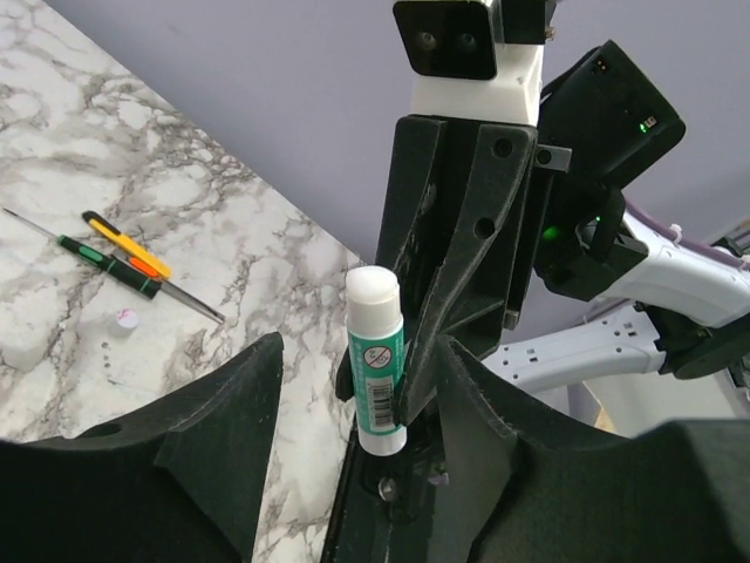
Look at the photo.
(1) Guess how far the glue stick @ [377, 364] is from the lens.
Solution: 15.8cm.
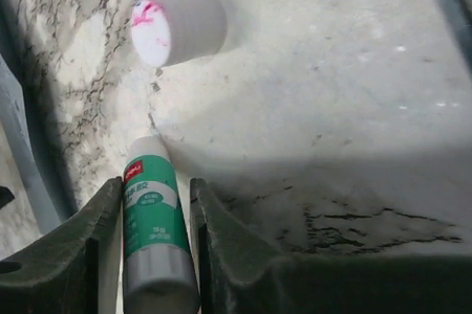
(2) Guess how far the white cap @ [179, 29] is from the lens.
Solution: 11.0cm.
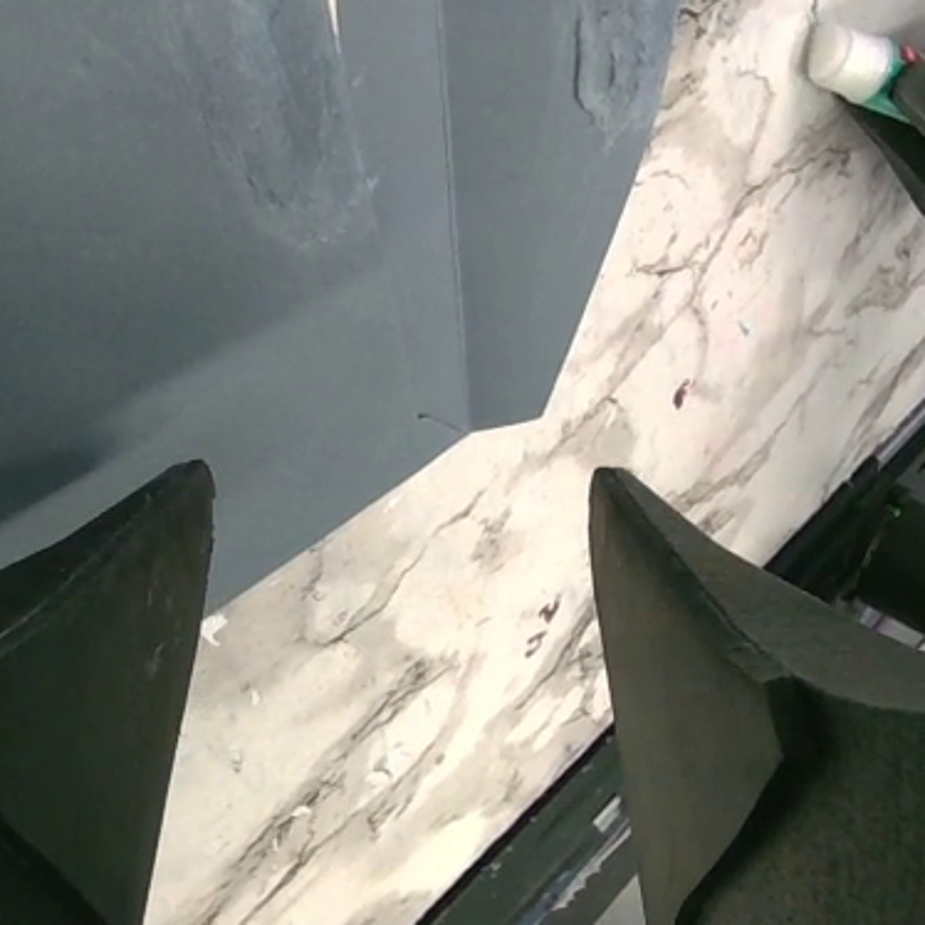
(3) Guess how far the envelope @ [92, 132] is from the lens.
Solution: 13.7cm.
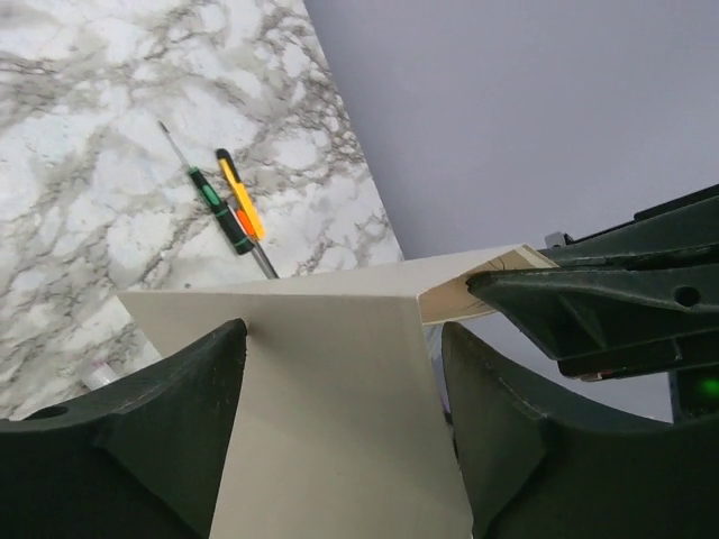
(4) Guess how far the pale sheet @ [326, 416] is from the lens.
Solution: 14.5cm.
